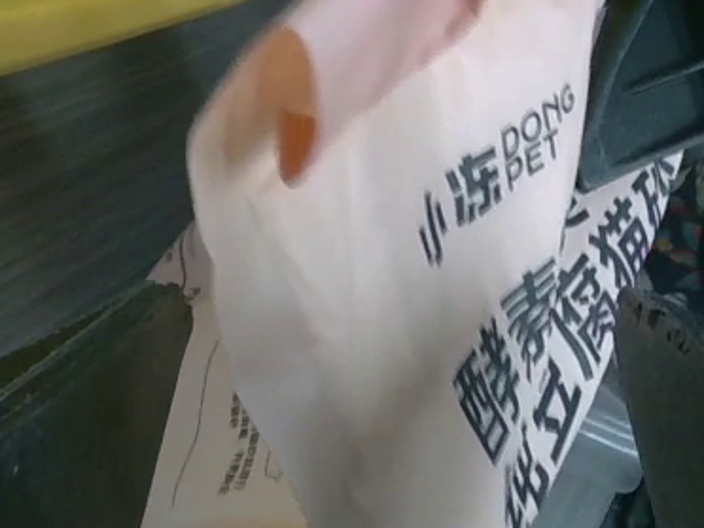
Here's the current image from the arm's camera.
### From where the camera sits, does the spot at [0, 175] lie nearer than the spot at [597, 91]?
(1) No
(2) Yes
1

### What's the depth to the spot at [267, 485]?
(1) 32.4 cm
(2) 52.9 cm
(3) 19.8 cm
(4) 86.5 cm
3

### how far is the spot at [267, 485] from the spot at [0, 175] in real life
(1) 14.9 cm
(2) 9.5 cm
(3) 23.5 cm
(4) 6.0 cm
1

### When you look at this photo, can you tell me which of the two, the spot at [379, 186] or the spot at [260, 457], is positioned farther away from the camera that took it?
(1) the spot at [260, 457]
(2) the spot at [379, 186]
1

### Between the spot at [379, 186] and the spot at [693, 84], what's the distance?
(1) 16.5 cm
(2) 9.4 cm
1

